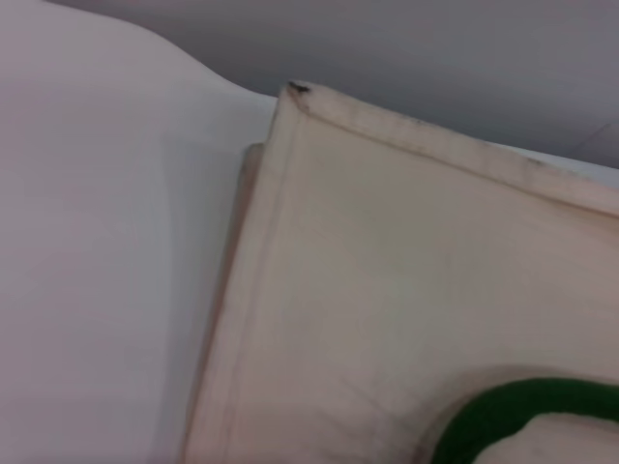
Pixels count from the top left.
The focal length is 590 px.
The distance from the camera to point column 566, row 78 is 37cm.
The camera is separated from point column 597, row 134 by 42cm.
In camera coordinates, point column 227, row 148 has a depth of 33cm.
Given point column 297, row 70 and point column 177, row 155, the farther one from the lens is point column 297, row 70.
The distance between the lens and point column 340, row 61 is 37cm.
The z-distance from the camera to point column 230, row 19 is 34cm.
